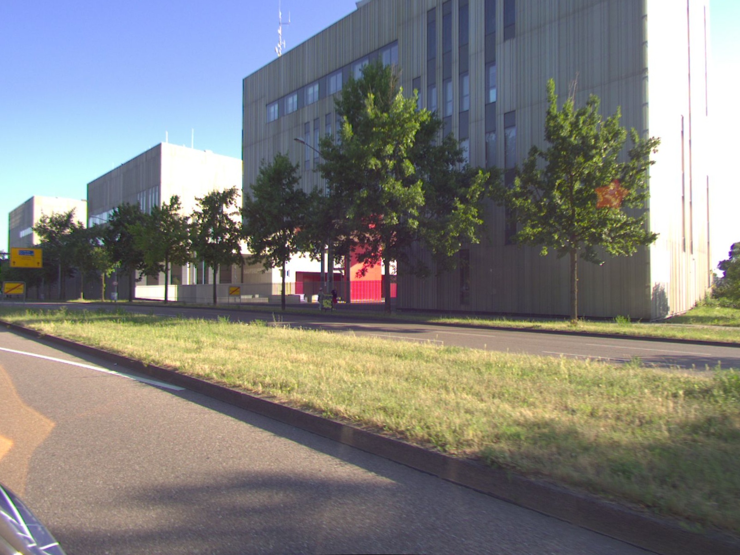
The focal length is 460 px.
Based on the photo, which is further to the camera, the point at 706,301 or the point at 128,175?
the point at 128,175

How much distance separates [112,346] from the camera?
990cm

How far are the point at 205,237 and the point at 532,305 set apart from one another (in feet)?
84.9

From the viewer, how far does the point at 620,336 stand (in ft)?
51.0

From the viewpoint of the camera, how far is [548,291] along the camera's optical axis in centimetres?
2552

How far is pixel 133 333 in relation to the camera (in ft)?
41.6

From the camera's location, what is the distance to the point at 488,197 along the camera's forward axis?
23270 millimetres

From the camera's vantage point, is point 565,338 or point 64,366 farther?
point 565,338

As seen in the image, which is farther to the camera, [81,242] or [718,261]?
[81,242]

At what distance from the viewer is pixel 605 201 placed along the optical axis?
16827 millimetres

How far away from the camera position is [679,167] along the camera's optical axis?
2711 cm

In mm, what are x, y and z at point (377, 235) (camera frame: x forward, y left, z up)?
(21722, -367, 1940)

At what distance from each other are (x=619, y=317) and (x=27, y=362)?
19632 millimetres

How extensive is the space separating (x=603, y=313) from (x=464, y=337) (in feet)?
39.0

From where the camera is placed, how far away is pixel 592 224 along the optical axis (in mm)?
16112

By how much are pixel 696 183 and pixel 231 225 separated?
33.9 metres

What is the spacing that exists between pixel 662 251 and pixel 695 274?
29.5ft

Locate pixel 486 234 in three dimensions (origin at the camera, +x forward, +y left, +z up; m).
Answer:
(24.49, -6.25, 2.21)

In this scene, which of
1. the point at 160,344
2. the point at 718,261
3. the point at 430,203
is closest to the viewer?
the point at 160,344

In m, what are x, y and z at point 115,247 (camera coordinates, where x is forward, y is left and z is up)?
(53.69, 29.27, 3.34)

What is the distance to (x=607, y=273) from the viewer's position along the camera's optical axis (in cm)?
2340

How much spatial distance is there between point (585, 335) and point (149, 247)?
41020mm

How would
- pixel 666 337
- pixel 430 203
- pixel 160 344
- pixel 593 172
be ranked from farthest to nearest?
pixel 430 203
pixel 593 172
pixel 666 337
pixel 160 344
